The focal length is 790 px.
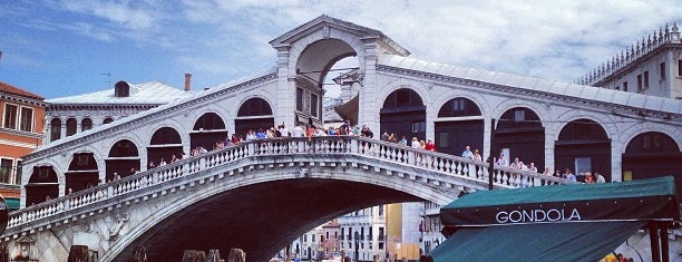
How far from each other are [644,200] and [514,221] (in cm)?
210

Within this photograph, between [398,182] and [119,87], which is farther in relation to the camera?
[119,87]

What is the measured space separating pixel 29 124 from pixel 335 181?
18.0 meters

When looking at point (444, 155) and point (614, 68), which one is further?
point (614, 68)

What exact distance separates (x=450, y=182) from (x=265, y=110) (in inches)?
424

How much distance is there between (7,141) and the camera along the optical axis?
124ft

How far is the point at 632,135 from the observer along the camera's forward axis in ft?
91.3

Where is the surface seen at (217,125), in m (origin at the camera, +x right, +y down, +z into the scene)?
(-5.38, -0.24, 34.41)

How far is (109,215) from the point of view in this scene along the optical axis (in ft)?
102

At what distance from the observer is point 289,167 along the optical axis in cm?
2889

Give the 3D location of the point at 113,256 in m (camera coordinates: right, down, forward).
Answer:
(-9.01, 4.98, 31.14)

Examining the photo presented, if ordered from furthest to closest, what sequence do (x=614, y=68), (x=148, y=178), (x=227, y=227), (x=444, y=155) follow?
(x=614, y=68) → (x=227, y=227) → (x=148, y=178) → (x=444, y=155)

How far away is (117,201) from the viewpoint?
30641mm

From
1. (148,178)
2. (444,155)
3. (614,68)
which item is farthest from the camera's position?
(614,68)

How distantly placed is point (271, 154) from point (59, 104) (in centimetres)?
2474

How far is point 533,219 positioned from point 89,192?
23232mm

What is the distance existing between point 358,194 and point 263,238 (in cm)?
960

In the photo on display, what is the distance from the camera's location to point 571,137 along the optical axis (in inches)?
1133

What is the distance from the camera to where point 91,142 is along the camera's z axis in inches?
1421

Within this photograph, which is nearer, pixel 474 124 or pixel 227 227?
pixel 474 124

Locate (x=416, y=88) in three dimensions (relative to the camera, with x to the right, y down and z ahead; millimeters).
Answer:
(2976, -1675, 31156)

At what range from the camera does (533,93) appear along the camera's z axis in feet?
95.3

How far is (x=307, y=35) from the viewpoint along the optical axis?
32.7 m
